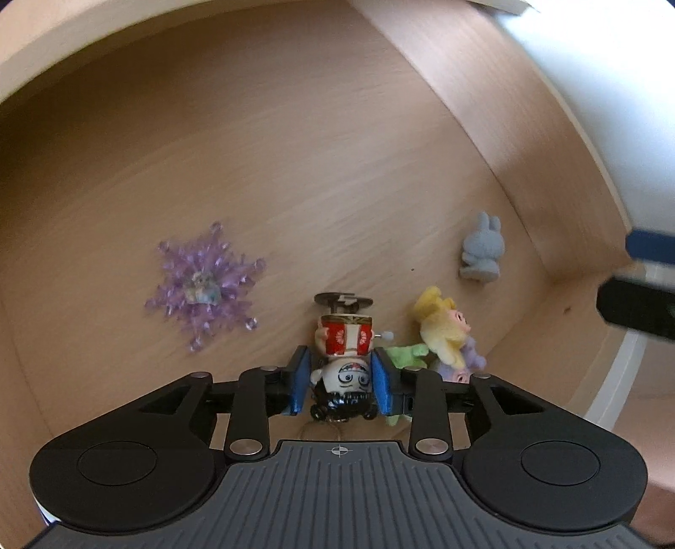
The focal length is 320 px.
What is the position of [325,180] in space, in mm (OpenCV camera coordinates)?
(-9, -63, 183)

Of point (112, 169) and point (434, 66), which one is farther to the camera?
point (434, 66)

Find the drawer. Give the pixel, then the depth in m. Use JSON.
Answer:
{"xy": [295, 169], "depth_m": 0.179}

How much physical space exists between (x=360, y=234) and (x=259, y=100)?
0.114m

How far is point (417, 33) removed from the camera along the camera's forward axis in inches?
7.87

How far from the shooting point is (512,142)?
0.648 ft

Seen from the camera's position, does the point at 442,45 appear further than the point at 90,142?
Yes

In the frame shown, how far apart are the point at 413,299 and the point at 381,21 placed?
0.845 ft

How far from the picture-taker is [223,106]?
171mm

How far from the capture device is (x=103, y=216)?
14.1 centimetres

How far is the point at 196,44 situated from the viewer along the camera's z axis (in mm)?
170

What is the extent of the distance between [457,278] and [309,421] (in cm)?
13.1

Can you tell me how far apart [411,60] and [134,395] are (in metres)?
0.326

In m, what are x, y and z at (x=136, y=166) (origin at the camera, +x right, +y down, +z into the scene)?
(-0.123, -0.071, 0.150)

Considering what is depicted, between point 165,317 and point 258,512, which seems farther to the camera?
point 165,317

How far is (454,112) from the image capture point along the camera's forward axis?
0.224 m

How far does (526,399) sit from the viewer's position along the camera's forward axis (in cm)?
7.4

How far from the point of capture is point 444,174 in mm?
211

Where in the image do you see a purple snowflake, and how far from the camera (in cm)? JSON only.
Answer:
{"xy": [205, 285], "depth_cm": 15.5}
